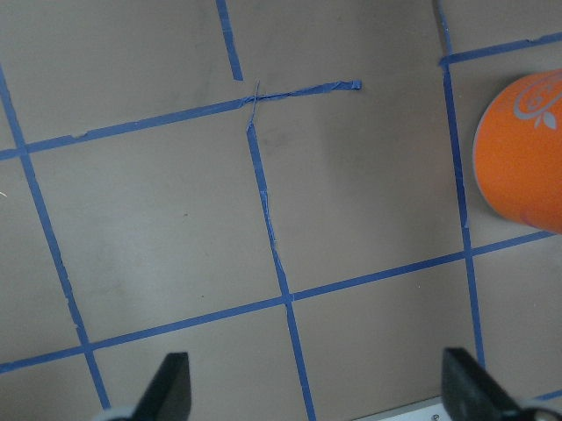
(1) Compute the depth of the spot at pixel column 109, row 99 in camera coordinates.
[1] 43.8 centimeters
[2] 23.7 centimeters
Solution: 1
(2) How far is the spot at pixel column 534, row 388 from me, looking through this camera?
[1] 33.6 centimeters
[2] 56.0 centimeters
Solution: 2
(3) i need the depth for the spot at pixel column 252, row 337
[1] 21.4 centimeters
[2] 76.8 centimeters
[3] 50.2 centimeters
[4] 32.8 centimeters
Solution: 3
(4) Could you tell me how far apart the spot at pixel column 4, row 233 and the spot at pixel column 534, row 388 really are?
[1] 70.1 centimeters
[2] 112.2 centimeters
Solution: 1
(5) What's the camera depth reading for the spot at pixel column 198, row 79?
[1] 165.3 centimeters
[2] 85.7 centimeters
[3] 319.0 centimeters
[4] 44.4 centimeters
Solution: 4
(6) What distance separates the spot at pixel column 4, row 233 from the camera?
[1] 45.0 centimeters
[2] 24.9 centimeters
Solution: 1
(7) Is the spot at pixel column 373, row 102 nearer than 30 centimeters to the camera or not?
[1] No
[2] Yes
Solution: 1
